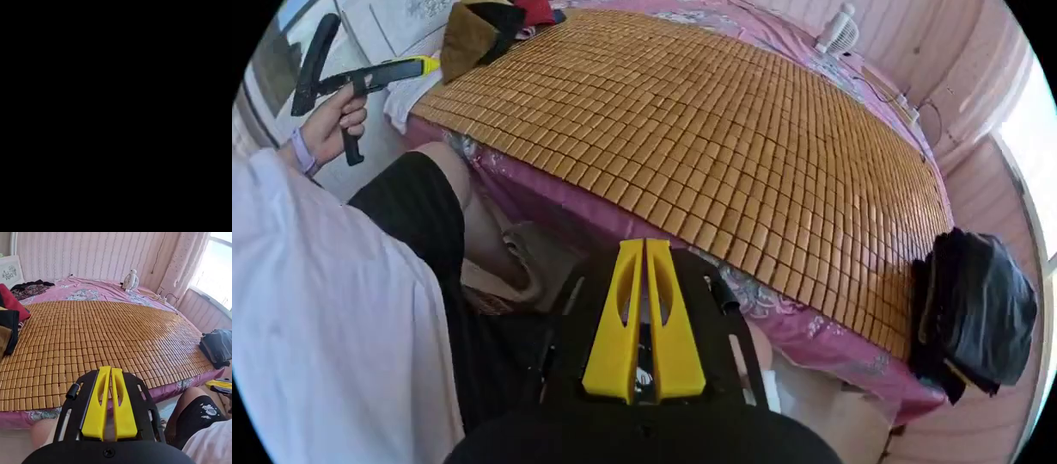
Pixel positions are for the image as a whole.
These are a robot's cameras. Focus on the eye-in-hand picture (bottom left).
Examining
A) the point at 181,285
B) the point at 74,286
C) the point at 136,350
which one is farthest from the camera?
the point at 181,285

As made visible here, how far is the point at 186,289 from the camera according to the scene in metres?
1.57

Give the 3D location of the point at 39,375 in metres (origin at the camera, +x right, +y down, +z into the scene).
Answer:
(-0.272, 0.088, 0.320)

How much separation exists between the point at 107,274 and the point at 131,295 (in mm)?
879

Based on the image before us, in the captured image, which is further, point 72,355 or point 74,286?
point 74,286

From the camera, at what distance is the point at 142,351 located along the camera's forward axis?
0.53m

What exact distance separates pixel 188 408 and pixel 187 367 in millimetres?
251

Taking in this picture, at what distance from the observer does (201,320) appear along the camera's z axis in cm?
144.6

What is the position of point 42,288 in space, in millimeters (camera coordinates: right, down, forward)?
(-759, -670, 932)

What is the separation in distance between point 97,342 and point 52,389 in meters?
0.29

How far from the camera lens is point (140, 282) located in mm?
1964

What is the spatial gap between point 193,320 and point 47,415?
7.032 ft

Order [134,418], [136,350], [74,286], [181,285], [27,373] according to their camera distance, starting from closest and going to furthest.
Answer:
[134,418] < [27,373] < [136,350] < [74,286] < [181,285]

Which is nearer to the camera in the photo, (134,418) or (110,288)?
(134,418)

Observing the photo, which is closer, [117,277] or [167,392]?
[167,392]

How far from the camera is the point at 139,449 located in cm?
3.9

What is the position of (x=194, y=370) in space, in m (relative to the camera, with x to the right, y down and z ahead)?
(0.459, 0.110, 0.536)

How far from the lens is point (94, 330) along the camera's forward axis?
0.57m

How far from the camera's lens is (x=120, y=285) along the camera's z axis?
156.3cm

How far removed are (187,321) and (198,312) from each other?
0.65 metres

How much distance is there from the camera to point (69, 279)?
4.678 ft

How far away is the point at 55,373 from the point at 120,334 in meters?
0.38

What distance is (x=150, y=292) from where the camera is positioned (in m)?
1.68
